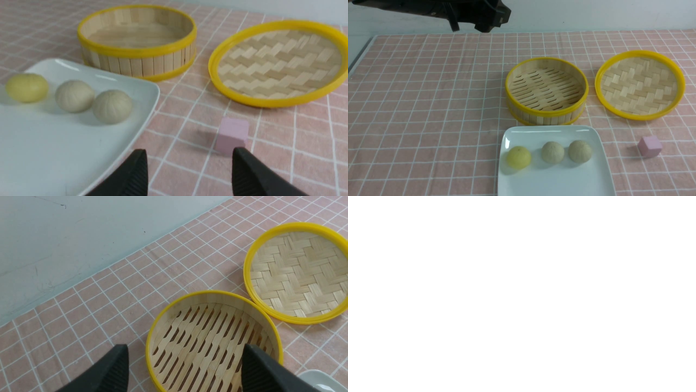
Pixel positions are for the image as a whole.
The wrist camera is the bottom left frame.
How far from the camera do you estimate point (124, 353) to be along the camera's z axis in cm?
10.9

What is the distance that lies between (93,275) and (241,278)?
36.7cm

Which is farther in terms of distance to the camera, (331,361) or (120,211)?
(120,211)

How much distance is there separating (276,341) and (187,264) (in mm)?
298

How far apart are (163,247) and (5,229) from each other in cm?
35.5

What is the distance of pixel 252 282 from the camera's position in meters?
0.527

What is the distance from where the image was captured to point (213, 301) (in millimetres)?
490

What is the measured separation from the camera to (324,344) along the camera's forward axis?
45.7cm

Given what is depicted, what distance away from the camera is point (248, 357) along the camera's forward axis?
0.341ft

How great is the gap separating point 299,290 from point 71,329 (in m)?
0.489

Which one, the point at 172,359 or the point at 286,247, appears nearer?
the point at 172,359

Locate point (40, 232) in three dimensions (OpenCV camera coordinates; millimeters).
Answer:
(-260, -124, 476)

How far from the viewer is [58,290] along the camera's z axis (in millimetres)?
589

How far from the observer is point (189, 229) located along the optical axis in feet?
2.319

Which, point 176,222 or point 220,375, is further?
point 176,222

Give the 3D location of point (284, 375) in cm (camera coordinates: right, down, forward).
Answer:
(3.8, 2.7, 8.6)

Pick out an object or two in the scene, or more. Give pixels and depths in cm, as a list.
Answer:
- basket (217,293): 48.7 cm

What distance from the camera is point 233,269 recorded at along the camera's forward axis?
1.954 ft
